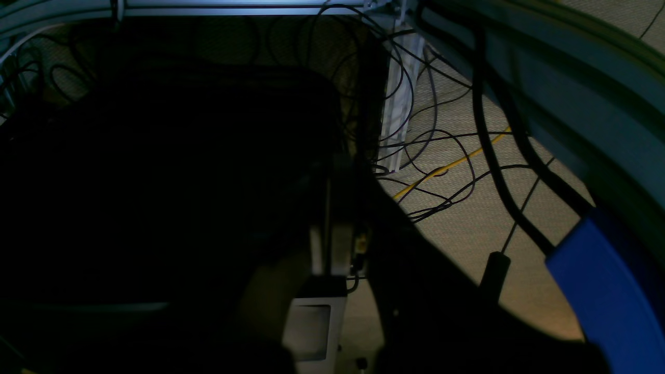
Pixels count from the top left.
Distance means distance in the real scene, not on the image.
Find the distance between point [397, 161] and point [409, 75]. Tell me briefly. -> Around 8.5 in, point to point.
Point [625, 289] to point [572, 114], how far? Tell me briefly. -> 3.6 in
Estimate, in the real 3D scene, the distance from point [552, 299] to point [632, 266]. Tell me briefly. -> Close to 57.1 in.
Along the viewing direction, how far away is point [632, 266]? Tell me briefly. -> About 4.6 in from the camera.
